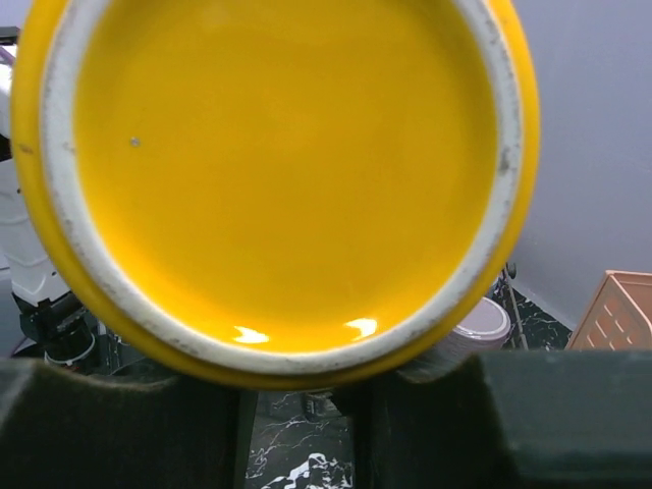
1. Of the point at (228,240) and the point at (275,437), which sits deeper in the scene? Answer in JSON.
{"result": "point at (275,437)"}
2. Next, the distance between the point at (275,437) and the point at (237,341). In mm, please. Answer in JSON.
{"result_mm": 508}
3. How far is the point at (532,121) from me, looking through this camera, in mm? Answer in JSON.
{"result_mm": 65}
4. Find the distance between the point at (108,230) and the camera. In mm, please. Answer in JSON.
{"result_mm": 63}
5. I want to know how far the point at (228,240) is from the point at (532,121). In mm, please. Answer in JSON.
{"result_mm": 54}
